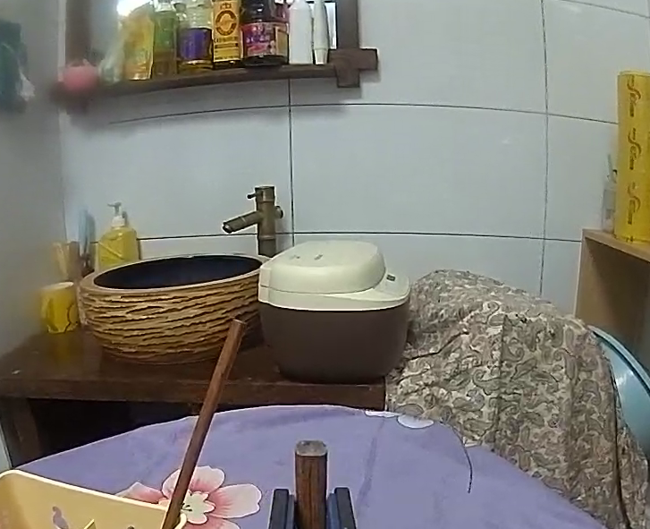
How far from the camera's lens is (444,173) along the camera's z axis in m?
1.242

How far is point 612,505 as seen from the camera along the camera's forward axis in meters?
0.822

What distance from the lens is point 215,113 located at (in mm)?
1251

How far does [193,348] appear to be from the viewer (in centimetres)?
92.2

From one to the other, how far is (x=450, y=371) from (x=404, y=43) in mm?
771

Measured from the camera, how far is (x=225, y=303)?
0.928 metres

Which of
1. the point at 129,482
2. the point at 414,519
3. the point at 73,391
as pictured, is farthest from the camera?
the point at 73,391

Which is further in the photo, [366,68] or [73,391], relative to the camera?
[366,68]

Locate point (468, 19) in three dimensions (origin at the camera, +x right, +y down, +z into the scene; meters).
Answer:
(0.330, -0.585, 1.173)

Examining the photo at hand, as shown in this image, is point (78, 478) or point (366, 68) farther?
point (366, 68)

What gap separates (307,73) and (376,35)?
18.9 cm

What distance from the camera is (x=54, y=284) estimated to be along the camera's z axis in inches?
47.44

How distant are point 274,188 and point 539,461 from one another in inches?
30.32

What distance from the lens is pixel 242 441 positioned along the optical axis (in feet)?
2.028

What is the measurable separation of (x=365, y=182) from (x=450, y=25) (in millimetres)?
431

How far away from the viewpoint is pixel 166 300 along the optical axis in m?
0.879

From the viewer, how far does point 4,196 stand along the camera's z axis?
105.6 cm

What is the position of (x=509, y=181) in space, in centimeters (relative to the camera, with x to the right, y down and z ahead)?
(42.7, -20.5, 123.4)

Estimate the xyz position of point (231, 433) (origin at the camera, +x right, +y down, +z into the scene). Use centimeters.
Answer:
(-11.2, 20.0, 62.8)

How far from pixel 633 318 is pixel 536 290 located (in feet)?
0.911

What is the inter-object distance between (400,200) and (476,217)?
0.598ft

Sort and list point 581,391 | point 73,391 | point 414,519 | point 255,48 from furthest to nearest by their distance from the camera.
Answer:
point 255,48 → point 73,391 → point 581,391 → point 414,519

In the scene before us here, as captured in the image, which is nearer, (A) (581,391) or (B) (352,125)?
(A) (581,391)
